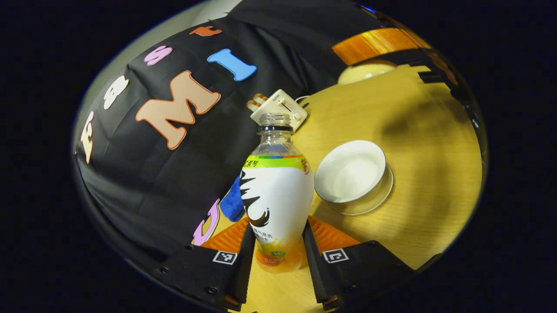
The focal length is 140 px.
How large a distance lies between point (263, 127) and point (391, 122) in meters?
0.254

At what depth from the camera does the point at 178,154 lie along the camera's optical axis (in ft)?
1.833

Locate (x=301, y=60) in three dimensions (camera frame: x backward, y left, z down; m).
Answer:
(-0.746, -0.170, -0.791)

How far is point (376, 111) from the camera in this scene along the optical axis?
0.252 metres

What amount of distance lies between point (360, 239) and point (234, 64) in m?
0.955

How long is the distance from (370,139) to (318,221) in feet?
0.648

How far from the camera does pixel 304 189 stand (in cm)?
9.7

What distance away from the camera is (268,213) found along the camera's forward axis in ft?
0.297

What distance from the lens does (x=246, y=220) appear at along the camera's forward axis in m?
0.121

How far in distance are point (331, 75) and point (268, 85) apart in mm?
389

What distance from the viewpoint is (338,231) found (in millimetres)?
95

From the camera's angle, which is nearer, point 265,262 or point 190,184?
point 265,262

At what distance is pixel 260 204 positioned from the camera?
0.091 metres

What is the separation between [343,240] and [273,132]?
0.111m

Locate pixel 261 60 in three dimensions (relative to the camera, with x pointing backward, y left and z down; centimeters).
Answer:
(-68.4, 10.6, -72.0)

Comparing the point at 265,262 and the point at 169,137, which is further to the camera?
the point at 169,137

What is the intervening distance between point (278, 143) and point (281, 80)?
2.843 ft

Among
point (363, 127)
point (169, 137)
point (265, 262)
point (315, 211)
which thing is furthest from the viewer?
point (169, 137)

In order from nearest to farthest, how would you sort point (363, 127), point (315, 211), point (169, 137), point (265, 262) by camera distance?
1. point (265, 262)
2. point (315, 211)
3. point (363, 127)
4. point (169, 137)

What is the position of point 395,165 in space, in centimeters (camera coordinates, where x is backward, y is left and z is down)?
(-14.3, -16.4, 1.1)

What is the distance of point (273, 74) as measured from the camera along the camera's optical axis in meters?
0.731

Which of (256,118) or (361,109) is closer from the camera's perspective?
(361,109)

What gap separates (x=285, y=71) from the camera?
0.780 metres
